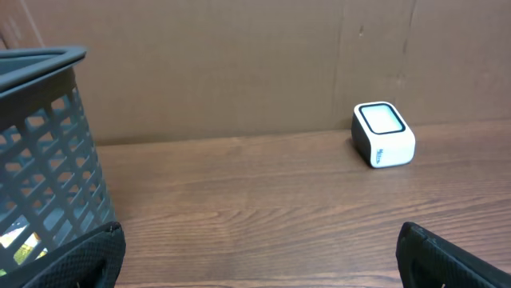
Question: Measure the gap from the fingertips to the grey basket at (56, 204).
1: 51.6 cm
2: 26.1 cm
Answer: 2: 26.1 cm

